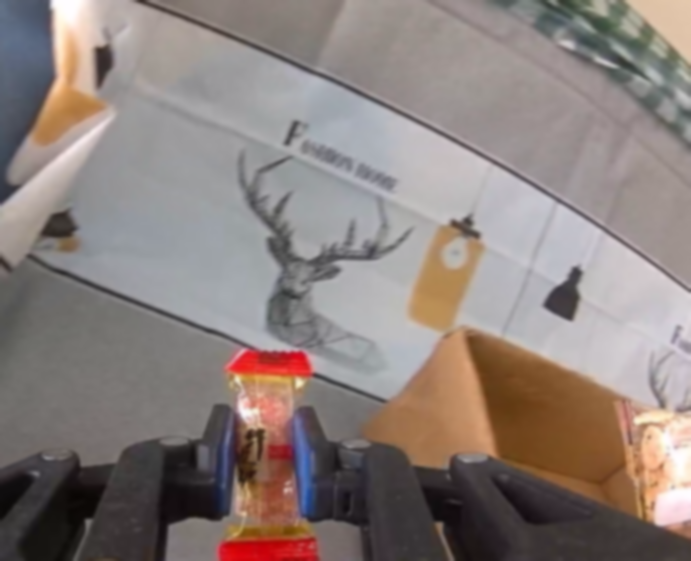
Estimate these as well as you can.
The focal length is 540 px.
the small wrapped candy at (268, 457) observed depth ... 134 millimeters
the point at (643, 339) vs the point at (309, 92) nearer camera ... the point at (309, 92)
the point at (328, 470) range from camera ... 104 millimeters
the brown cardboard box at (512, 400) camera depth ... 397 millimeters
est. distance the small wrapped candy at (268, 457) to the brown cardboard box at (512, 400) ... 307 millimeters
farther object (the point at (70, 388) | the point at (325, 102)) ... the point at (325, 102)
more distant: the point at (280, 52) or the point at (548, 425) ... the point at (280, 52)
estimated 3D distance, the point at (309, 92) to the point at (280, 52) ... 50 millimeters
